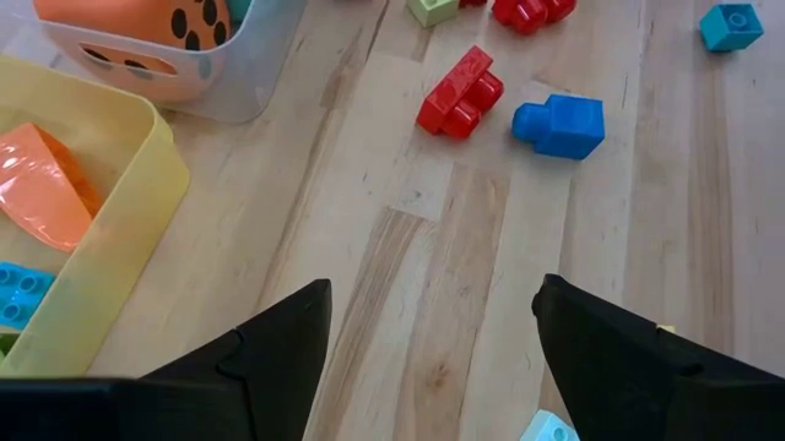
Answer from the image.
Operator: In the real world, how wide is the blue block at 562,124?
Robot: 4.2 cm
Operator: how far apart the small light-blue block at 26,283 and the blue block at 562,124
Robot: 34.7 cm
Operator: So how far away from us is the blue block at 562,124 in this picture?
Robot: 27.2 cm
